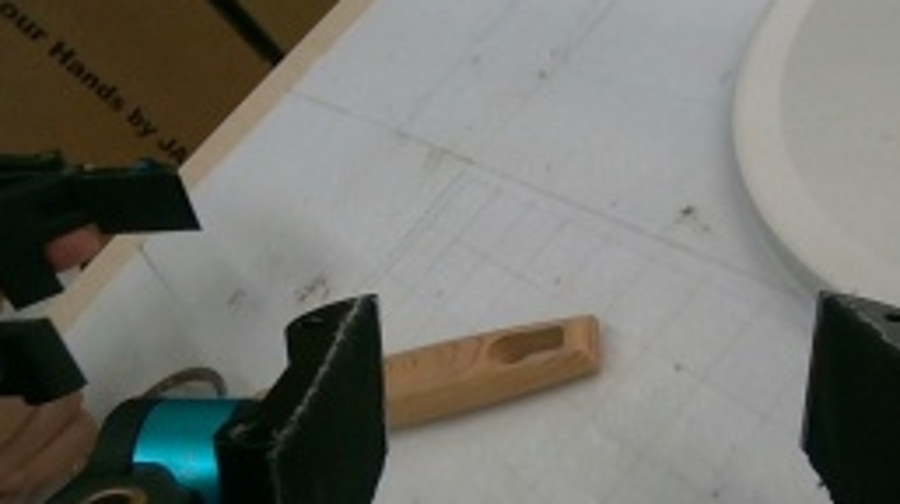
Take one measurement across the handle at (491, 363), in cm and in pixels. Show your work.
Actual size ~ 2.0 cm
Endpoints: (484, 335), (501, 403)
Size in pixels = sqrt((501 - 484)**2 + (403 - 335)**2) = 70 px
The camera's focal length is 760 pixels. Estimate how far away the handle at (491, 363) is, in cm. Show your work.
Distance = focal length * actual size / size in pixels = 760 * 2.0 / 70 = 21.7 cm
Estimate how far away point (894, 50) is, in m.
0.201
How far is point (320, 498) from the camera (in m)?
0.077
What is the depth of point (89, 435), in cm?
29.8
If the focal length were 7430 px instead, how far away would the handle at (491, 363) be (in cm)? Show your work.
Distance = focal length * actual size / size in pixels = 7430 * 2.0 / 70 = 212.3 cm
